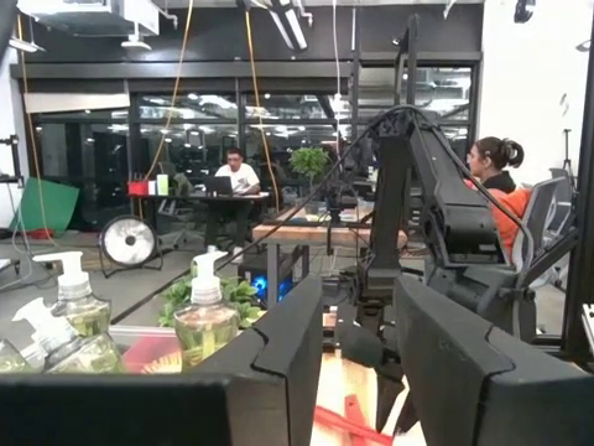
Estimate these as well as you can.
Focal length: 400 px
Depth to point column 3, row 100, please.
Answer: 493.1 cm
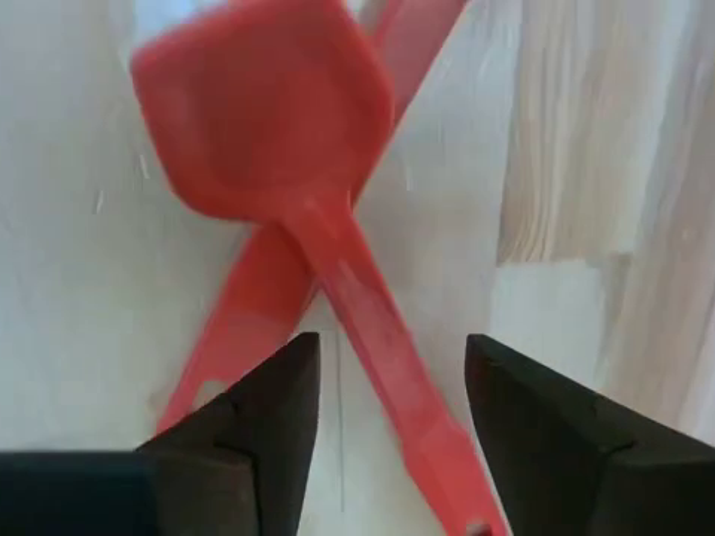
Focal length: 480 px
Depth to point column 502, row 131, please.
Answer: 11.9 cm
